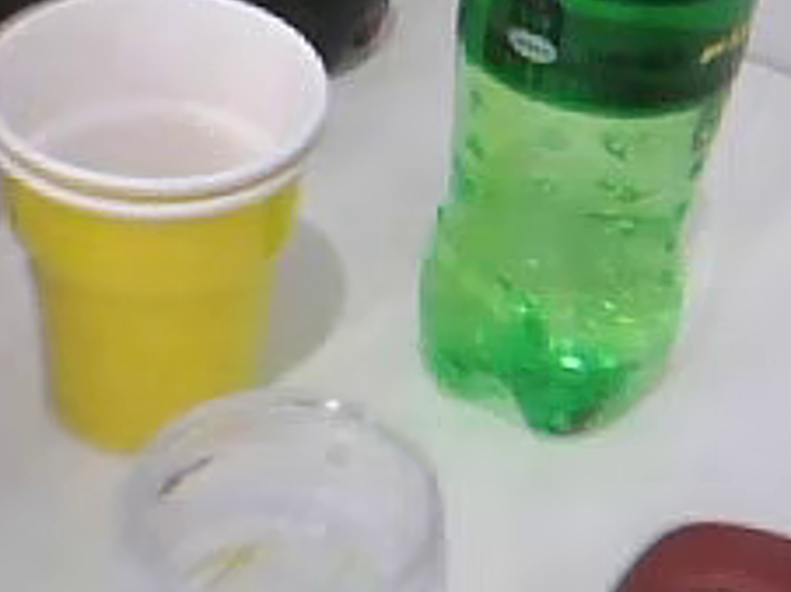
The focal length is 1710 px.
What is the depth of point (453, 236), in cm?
37.6
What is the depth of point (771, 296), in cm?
44.4
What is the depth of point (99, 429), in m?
0.372
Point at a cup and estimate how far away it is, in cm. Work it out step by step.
Location: (152, 169)
Endpoints: (26, 243), (303, 167)
Span in the image = √((303 − 26)² + (243 − 167)²) = 287 px
True span ≈ 5.6 cm
Distance = focal length × true span ÷ span in the image = 1710 × 5.6 ÷ 287 = 33.4 cm
